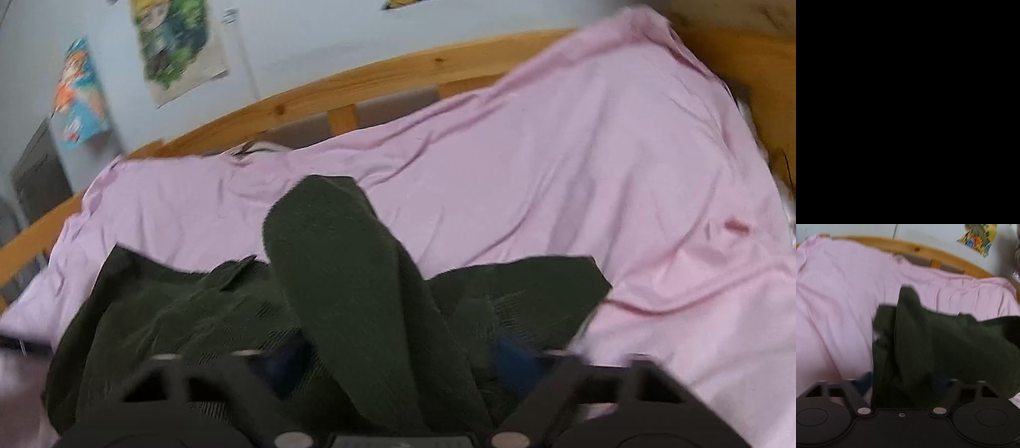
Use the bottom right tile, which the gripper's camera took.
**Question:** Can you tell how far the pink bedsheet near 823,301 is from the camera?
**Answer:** 22.6 centimeters

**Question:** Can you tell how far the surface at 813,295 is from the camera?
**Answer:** 21.8 centimeters

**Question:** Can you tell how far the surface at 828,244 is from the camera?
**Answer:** 30.2 centimeters

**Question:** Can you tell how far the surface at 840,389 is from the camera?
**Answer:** 8.0 centimeters

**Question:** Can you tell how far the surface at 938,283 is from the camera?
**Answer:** 49.6 centimeters

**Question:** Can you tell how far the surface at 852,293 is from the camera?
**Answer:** 29.1 centimeters

